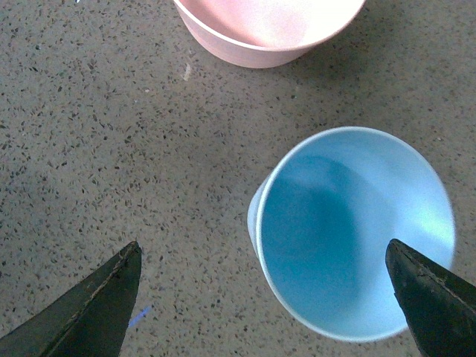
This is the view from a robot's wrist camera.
* **fingertip distance (the pink bowl @ [253, 33]):** 14.9 centimeters
